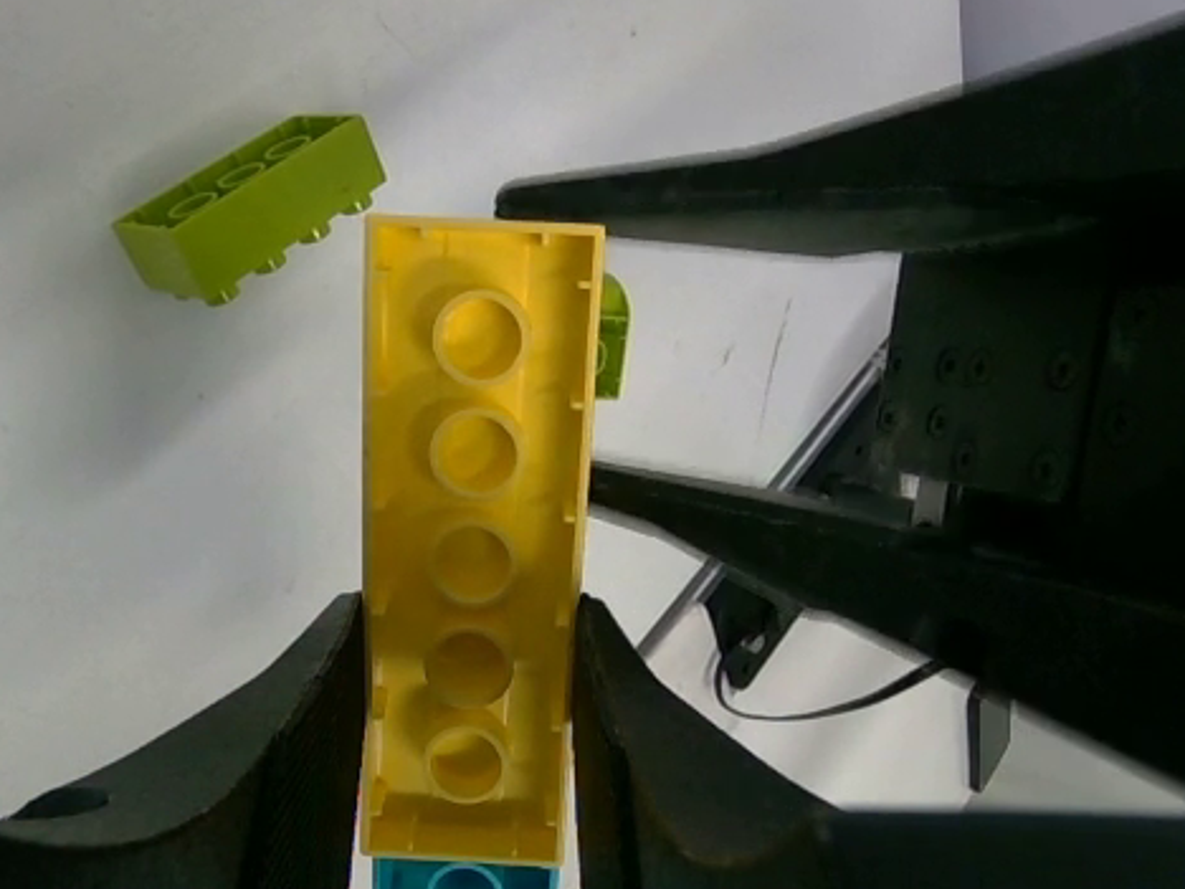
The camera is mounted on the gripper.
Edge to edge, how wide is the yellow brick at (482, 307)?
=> approximately 1.1 inches
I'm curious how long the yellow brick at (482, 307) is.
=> approximately 3.5 inches
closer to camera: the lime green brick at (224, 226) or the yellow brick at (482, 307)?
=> the yellow brick
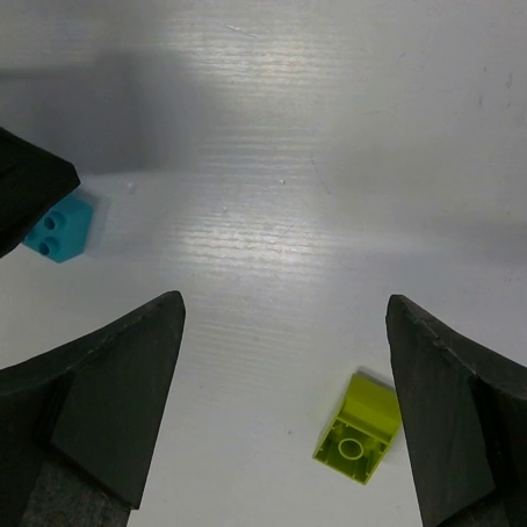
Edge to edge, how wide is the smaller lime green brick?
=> approximately 1.2 inches
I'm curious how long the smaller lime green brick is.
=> approximately 2.1 inches
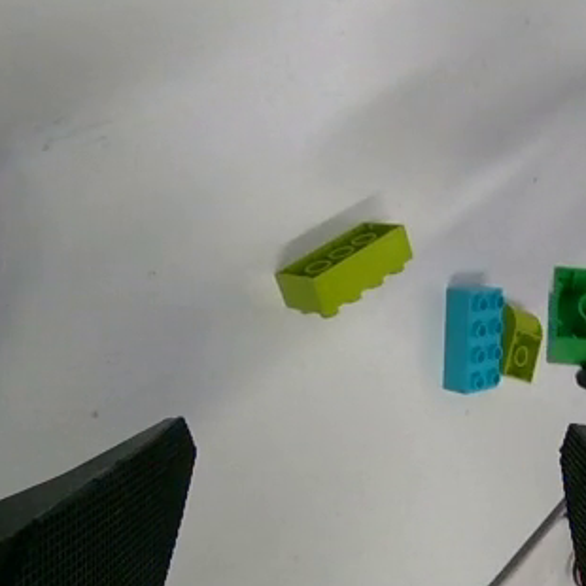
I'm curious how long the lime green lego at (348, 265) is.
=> approximately 2.7 inches
